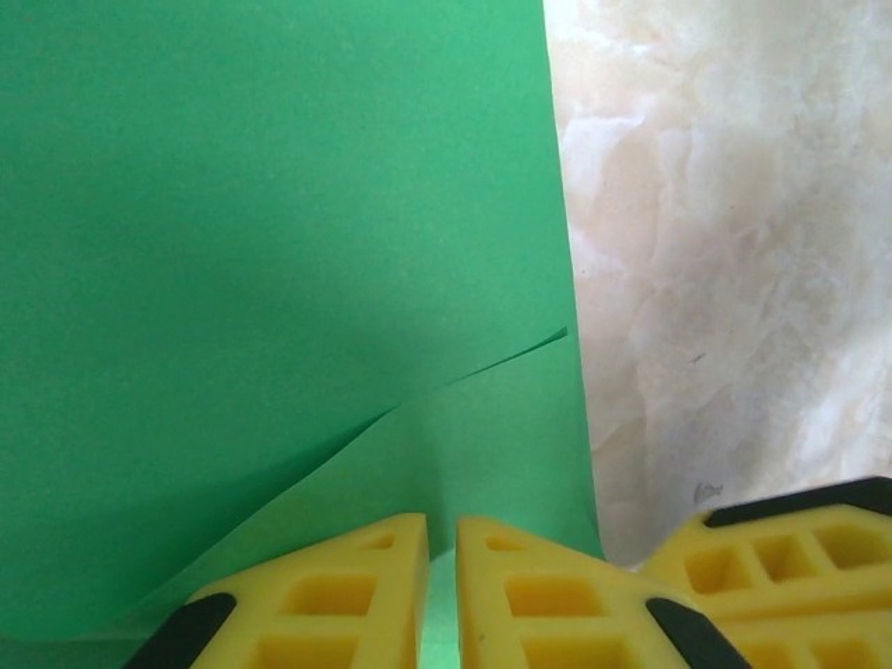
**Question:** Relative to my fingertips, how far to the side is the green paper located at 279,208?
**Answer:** 20 mm to the left

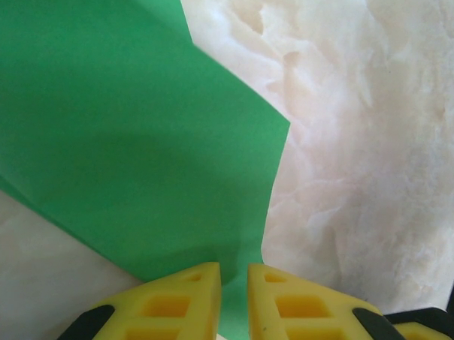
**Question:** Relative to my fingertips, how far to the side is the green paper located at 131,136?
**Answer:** 26 mm to the left

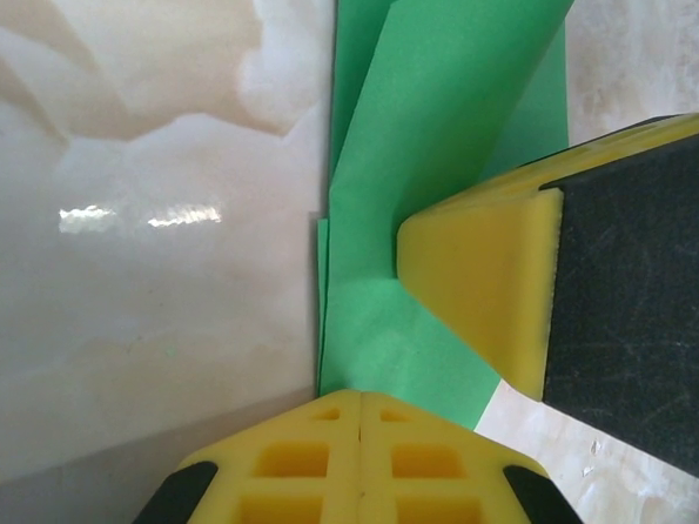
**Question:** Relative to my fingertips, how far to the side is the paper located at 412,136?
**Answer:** 11 mm to the right

